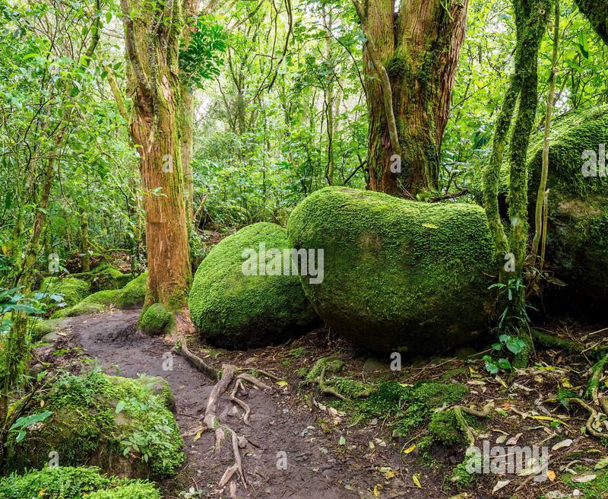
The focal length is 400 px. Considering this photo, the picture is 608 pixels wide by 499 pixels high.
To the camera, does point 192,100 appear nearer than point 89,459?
No

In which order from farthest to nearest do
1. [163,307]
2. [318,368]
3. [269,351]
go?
[163,307] → [269,351] → [318,368]

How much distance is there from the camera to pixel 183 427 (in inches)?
160

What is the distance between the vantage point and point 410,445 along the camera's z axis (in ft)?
11.3

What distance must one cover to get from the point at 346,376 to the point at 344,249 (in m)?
1.50

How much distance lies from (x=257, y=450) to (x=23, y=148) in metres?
3.22

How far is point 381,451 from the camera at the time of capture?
3.48 meters

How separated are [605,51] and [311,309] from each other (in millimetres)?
4620

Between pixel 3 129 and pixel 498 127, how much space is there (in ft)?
13.5

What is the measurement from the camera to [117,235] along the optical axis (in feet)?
37.1

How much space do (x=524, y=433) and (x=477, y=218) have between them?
224cm

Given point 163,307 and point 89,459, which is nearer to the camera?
point 89,459

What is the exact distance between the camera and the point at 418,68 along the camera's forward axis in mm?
5842

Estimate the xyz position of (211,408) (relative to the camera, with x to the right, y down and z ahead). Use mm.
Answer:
(-1047, 1805, 4311)

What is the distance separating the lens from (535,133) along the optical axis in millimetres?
4524

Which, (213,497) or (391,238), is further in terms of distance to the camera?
(391,238)

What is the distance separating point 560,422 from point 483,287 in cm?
142

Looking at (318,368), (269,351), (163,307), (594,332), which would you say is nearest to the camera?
(594,332)

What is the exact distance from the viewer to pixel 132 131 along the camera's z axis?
22.4 ft

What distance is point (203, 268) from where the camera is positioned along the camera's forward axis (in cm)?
710

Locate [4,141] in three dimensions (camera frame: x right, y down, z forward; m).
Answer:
(-2.21, -0.78, 2.98)

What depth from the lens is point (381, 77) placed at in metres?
5.53

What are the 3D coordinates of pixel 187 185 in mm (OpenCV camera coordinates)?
(-3135, -1629, 10893)
